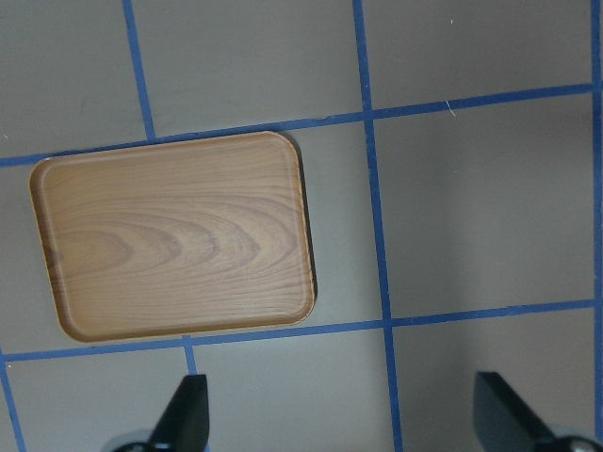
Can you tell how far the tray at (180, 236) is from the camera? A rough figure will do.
51 centimeters

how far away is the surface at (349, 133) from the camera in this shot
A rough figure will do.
48 centimeters

